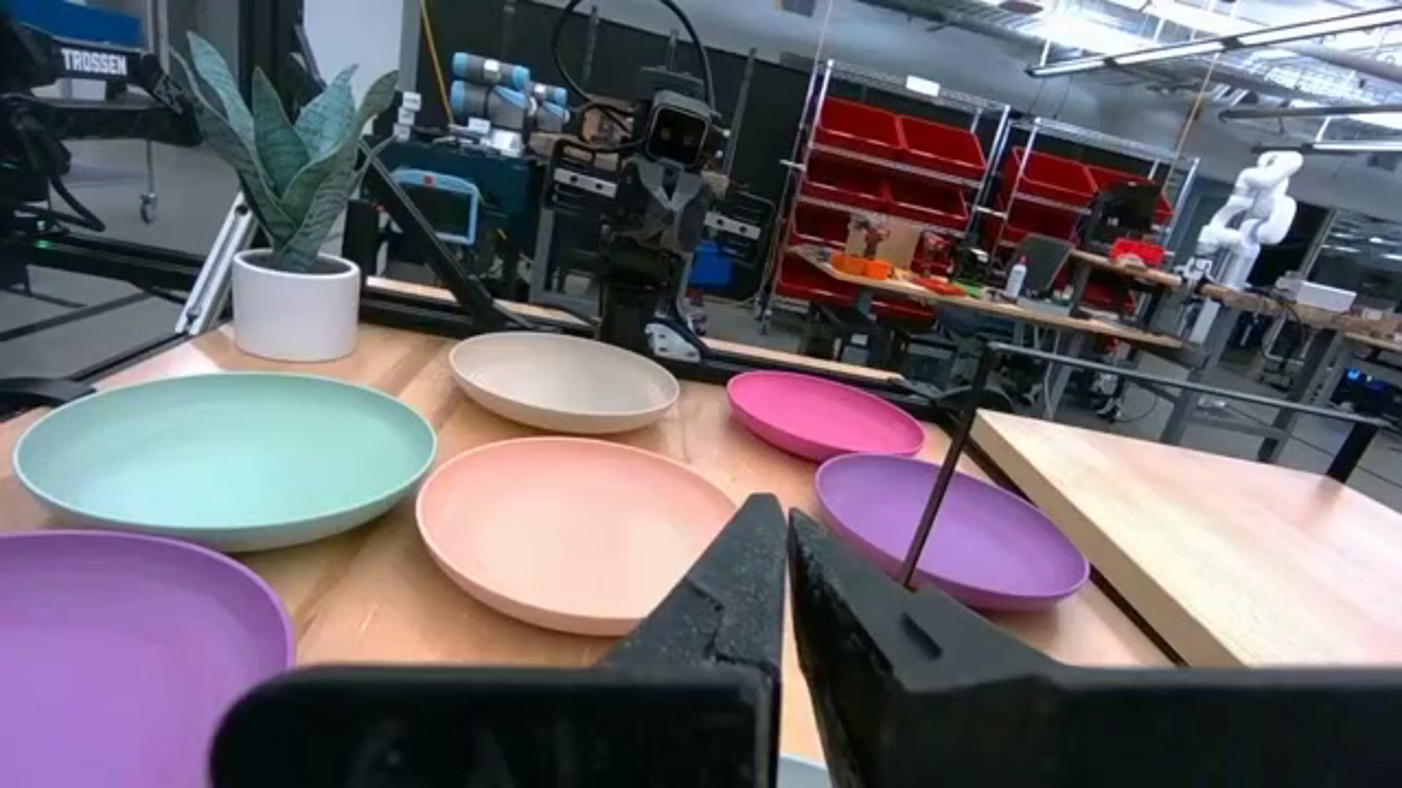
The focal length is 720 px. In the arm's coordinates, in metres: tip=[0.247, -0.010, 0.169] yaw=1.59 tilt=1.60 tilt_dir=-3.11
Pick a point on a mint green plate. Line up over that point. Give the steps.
Mint green plate: at (235, 460)
Spot straight below the gripper: below the picture
Gap right in the picture ≈ -0.260 m
Gap up in the picture ≈ 0.287 m
Picture right, in the arm's axes = (cos(yaw), sin(yaw)) = (cos(1.59), sin(1.59)) = (-0.019, 1.000)
Picture up, in the arm's axes = (-sin(yaw), cos(yaw)) = (-1.000, -0.019)
Move = gap right × picture right + gap up × picture up = -0.260 × (-0.019, 1.000) + 0.287 × (-1.000, -0.019) = (-0.282, -0.265) m
New position = tip + move = (0.247, -0.010) + (-0.282, -0.265) = (-0.035, -0.275) m
Length of the move = √((-0.282)² + (-0.265)²) = 0.387 m
Lined up to begin with (within 0.02 m)? 0.387 ≥ 0.02, so no
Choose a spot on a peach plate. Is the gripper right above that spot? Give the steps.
Peach plate: at (572, 524)
Spot straight below the gripper: below the picture
Gap right in the picture ≈ -0.057 m
Gap up in the picture ≈ 0.294 m
Picture right, in the arm's axes = (cos(yaw), sin(yaw)) = (cos(1.59), sin(1.59)) = (-0.019, 1.000)
Picture up, in the arm's axes = (-sin(yaw), cos(yaw)) = (-1.000, -0.019)
Move = gap right × picture right + gap up × picture up = -0.057 × (-0.019, 1.000) + 0.294 × (-1.000, -0.019) = (-0.293, -0.063) m
New position = tip + move = (0.247, -0.010) + (-0.293, -0.063) = (-0.046, -0.073) m
Length of the move = √((-0.293)² + (-0.063)²) = 0.300 m
Lined up (within 0.02 m)? 0.300 ≥ 0.02, so no
